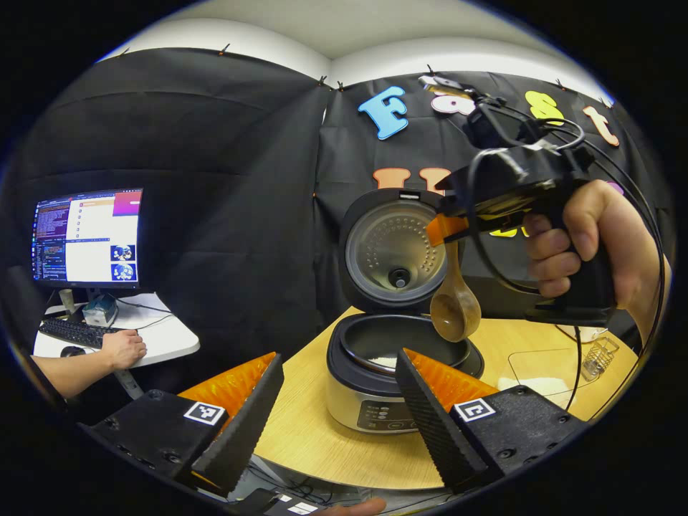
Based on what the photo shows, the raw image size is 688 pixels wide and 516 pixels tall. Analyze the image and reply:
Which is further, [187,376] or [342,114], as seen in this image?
[342,114]

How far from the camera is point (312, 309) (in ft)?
3.353

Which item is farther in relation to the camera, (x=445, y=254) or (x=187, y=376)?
(x=187, y=376)

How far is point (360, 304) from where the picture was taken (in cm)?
41.4

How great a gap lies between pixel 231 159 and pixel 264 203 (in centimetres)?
24.8

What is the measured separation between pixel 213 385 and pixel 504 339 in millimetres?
736

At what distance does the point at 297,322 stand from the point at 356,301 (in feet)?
2.170

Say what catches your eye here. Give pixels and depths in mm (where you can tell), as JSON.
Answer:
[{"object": "wooden spoon", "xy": [456, 308]}, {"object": "clear rice container", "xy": [541, 373]}, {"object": "open rice cooker", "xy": [387, 373], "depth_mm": 221}, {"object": "monitor", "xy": [87, 236]}, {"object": "wire chopstick holder", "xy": [598, 356]}]

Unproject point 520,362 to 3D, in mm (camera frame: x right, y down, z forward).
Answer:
(437, 292, 375)

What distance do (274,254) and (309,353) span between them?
0.530 m

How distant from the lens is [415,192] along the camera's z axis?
32.9cm

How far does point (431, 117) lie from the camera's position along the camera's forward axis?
29.36 inches

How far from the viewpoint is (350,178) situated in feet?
3.026

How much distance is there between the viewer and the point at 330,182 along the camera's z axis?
0.952 metres

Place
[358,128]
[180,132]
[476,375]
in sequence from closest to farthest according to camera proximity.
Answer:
[476,375]
[180,132]
[358,128]

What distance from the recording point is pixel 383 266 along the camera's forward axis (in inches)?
16.07

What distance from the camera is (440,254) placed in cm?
38.6

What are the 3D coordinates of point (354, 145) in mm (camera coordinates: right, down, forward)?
(48, -586, 921)
